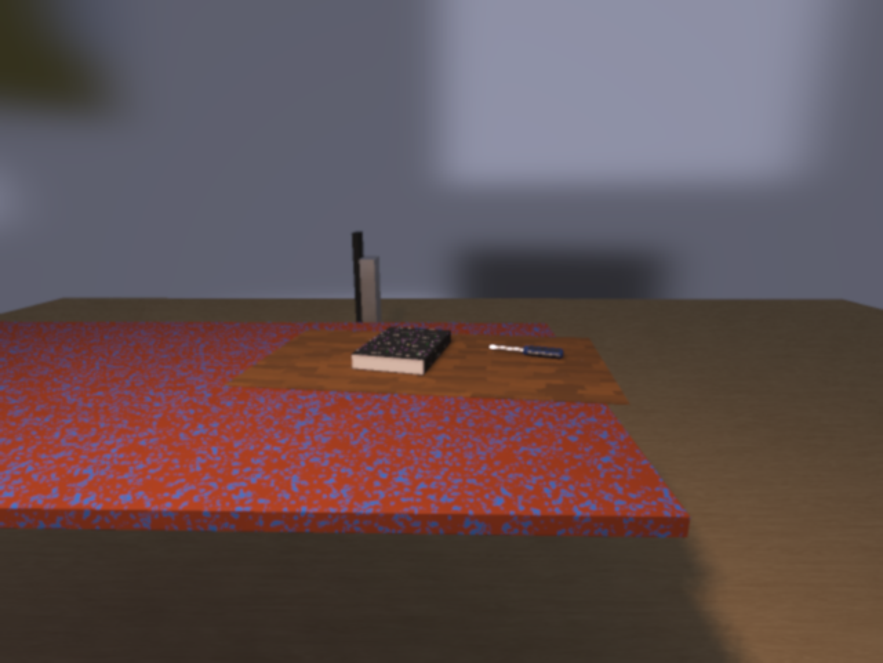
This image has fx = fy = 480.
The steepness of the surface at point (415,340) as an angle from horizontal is 0 deg.
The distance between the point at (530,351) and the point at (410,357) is 24.6cm.
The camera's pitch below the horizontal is 15 deg.
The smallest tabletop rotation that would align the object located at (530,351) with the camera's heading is 70 deg.
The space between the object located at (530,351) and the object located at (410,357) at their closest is 9.3cm.
